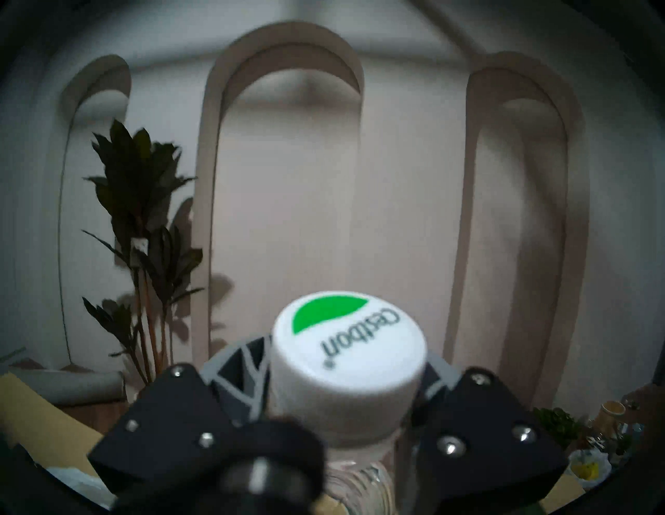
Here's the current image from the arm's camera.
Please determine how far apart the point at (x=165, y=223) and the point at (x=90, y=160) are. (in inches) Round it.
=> About 38 in
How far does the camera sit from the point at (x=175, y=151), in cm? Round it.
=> About 120 cm
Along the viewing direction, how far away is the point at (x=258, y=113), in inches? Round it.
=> About 54 in
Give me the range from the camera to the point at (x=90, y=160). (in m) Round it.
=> About 1.42 m
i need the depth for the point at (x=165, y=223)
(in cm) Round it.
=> About 122 cm
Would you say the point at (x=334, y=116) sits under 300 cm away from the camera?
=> Yes
